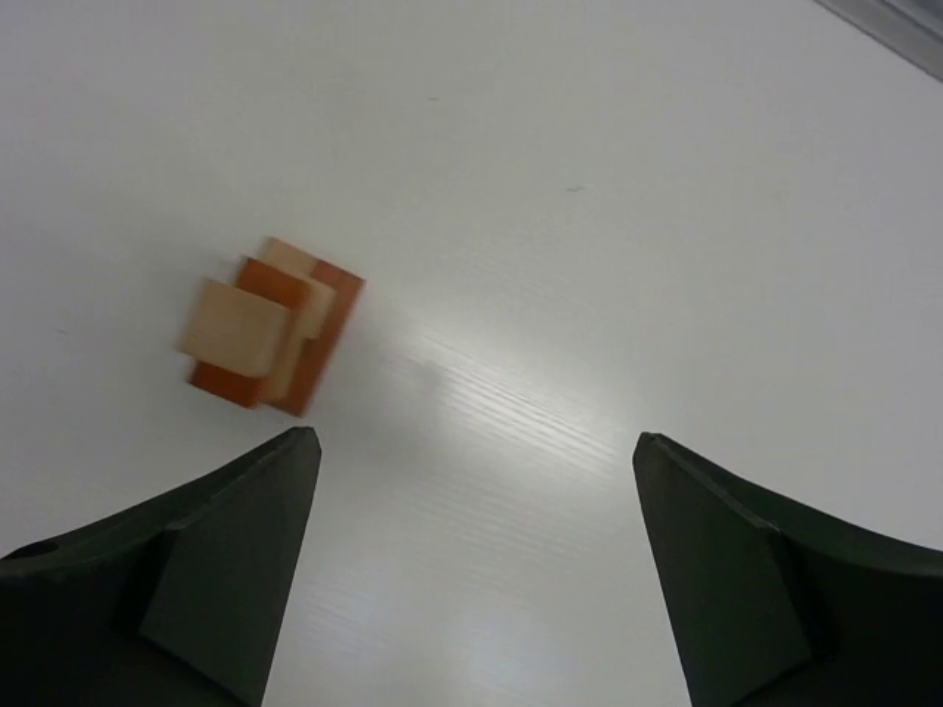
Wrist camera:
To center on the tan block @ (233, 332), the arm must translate left.
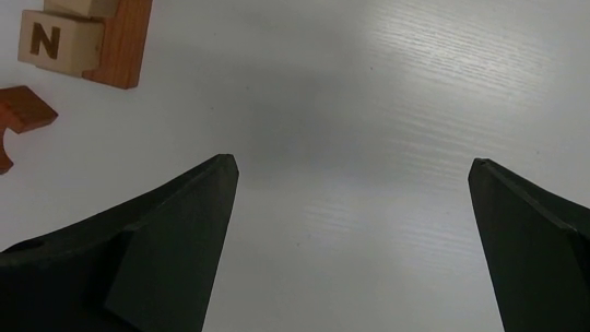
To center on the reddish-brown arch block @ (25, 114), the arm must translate left.
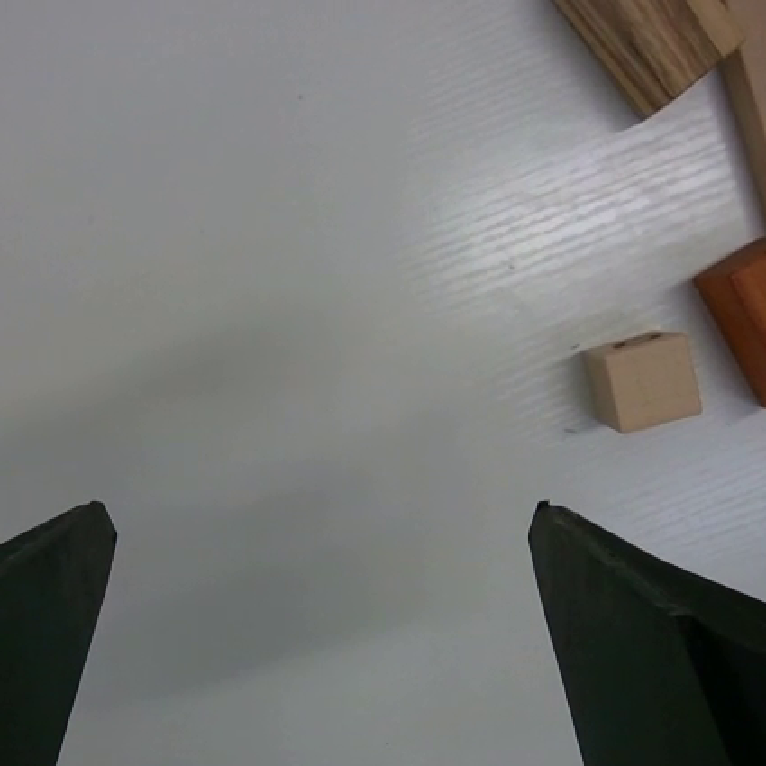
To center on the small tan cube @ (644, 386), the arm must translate right.
